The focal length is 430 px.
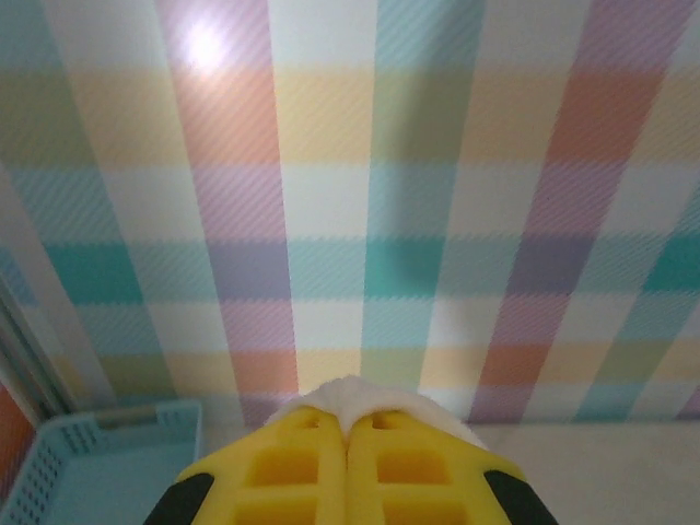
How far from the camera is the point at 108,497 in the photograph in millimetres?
566

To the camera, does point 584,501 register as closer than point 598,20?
No

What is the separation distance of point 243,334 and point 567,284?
40.8 centimetres

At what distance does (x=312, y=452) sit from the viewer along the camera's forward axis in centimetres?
7.0

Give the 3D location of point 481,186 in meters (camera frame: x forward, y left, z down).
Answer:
(0.439, -0.141, -0.079)

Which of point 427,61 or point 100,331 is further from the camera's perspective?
point 100,331

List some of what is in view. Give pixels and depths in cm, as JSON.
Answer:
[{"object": "blue basket", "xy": [100, 459], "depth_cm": 60.6}]

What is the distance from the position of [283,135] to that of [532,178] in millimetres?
253

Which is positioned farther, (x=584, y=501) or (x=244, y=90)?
(x=584, y=501)

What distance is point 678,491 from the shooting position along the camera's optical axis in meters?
0.59

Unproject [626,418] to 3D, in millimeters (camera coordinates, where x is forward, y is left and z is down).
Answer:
(693, -460, 252)

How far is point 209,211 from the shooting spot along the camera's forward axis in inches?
17.43

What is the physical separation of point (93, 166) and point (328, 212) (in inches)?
9.11

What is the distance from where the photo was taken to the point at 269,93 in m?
0.38

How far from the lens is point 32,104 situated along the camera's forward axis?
0.37 m

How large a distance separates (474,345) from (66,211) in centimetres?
50.8

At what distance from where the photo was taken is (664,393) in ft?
2.17

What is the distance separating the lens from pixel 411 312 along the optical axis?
538mm
